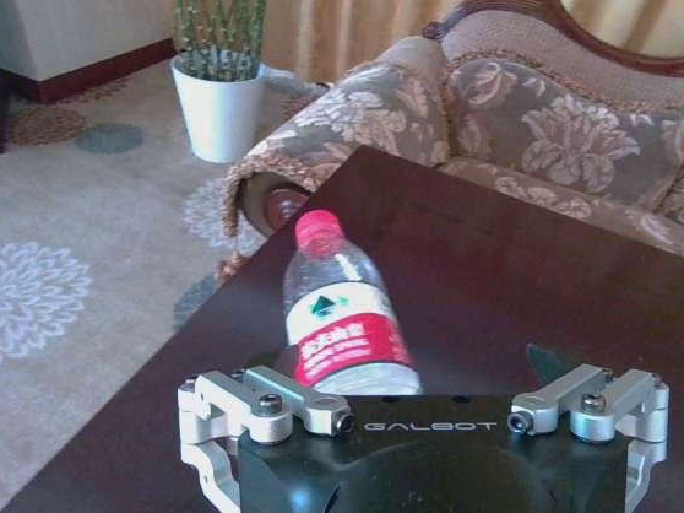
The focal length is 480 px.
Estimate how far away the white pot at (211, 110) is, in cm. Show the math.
True size ≈ 27.5 cm
Opposite edges: (182, 107), (259, 115)
Size in pixels = √((259 - 182)² + (115 - 107)²) = 77 px
Distance from the camera = focal length · true size / size in pixels = 480 · 27.5 / 77 = 171.4 cm
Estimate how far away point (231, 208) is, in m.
0.98
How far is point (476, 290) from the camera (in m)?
0.39
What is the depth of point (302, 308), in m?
0.27
